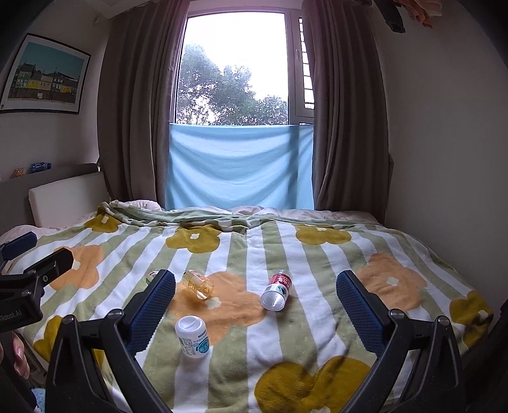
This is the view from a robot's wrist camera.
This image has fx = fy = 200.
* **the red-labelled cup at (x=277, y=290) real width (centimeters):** 6
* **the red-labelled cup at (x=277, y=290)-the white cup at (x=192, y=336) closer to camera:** white cup
